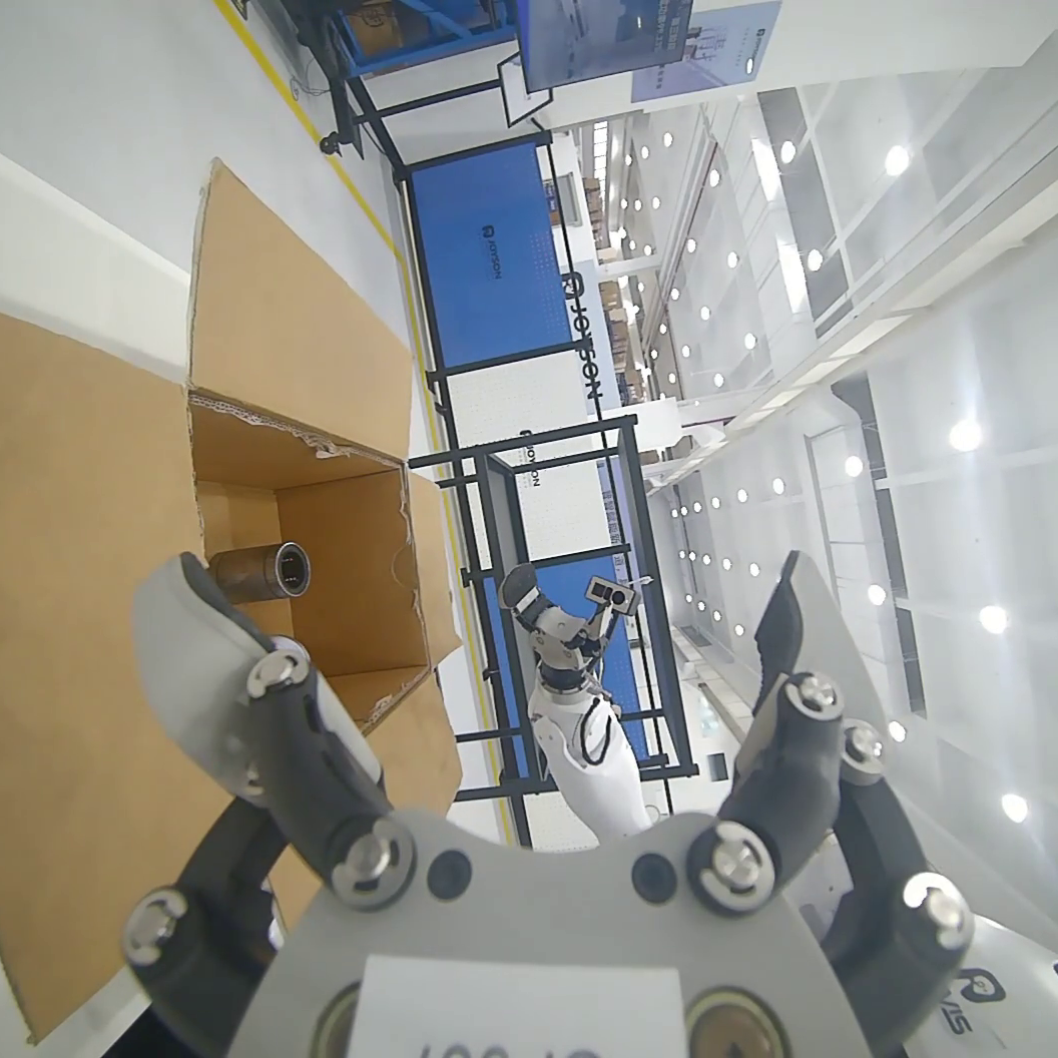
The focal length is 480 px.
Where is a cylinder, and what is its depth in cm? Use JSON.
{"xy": [277, 571], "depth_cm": 41.7}
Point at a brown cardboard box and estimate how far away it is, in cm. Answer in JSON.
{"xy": [81, 468], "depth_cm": 16.5}
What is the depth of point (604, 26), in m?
2.06
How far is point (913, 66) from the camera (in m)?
2.80
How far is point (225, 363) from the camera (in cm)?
25.4
